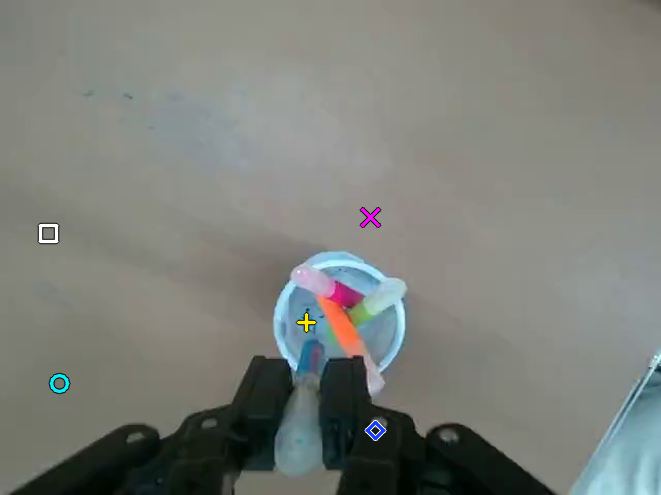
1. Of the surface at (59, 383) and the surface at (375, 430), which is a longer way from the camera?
The surface at (59, 383)
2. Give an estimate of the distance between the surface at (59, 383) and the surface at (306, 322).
23.6 centimetres
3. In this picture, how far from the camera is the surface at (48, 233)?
34.9 centimetres
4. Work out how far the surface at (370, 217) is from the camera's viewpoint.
35.9 centimetres
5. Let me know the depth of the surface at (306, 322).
36.2 centimetres
